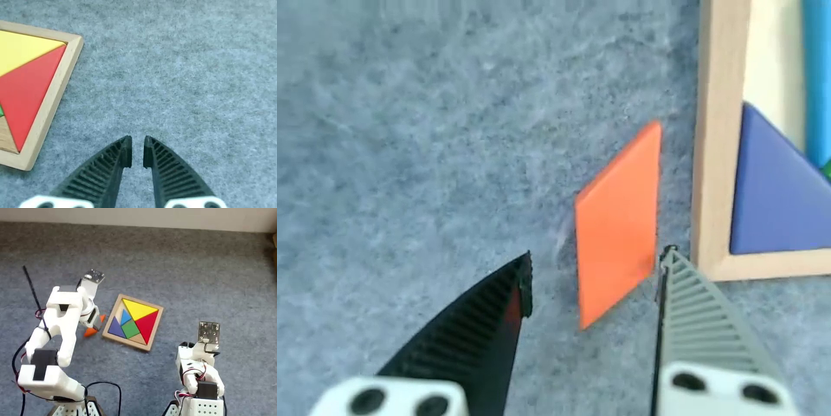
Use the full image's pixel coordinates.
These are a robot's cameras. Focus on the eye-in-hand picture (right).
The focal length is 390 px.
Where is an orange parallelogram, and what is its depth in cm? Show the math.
Position in the image: (619, 225)
Edges: (575, 223), (656, 227)
Size in pixels = sqrt((656 - 575)^2 + (227 - 223)^2) = 81 px
Actual size ≈ 2.6 cm
Depth = focal length * actual size / size in pixels = 390 * 2.6 / 81 = 12.5 cm
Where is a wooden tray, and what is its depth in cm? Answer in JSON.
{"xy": [718, 130], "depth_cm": 11.1}
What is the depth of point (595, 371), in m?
0.16
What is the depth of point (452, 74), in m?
0.12
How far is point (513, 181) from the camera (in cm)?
12.8
